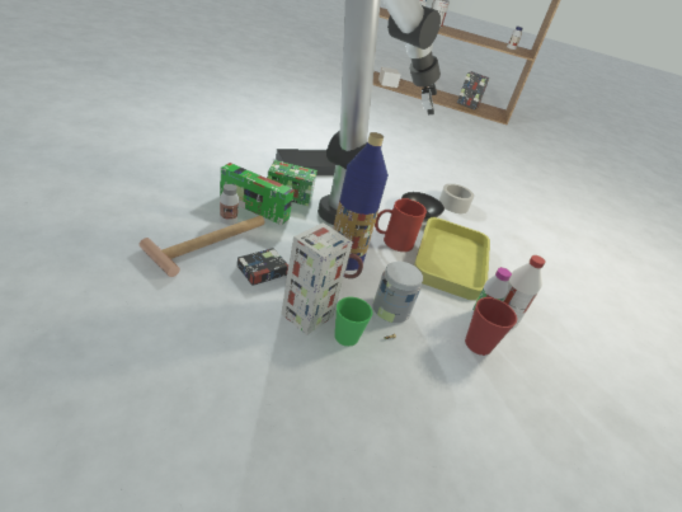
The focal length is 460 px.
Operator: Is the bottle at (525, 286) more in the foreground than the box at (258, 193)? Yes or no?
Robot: Yes.
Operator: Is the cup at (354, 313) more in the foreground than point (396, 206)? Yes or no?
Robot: Yes.
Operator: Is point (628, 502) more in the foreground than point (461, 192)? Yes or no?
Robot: Yes.
